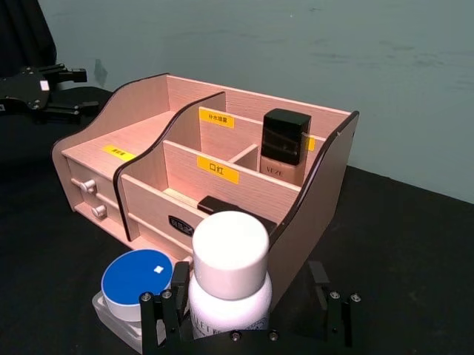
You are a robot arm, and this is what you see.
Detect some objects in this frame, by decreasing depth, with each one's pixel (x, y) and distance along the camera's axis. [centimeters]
wooden desktop organizer: [162, 144]; 30.9 cm
foundation bottle black cap: [284, 140]; 25.7 cm
white jar blue lid: [133, 274]; 22.4 cm
clear plastic box: [129, 332]; 20.9 cm

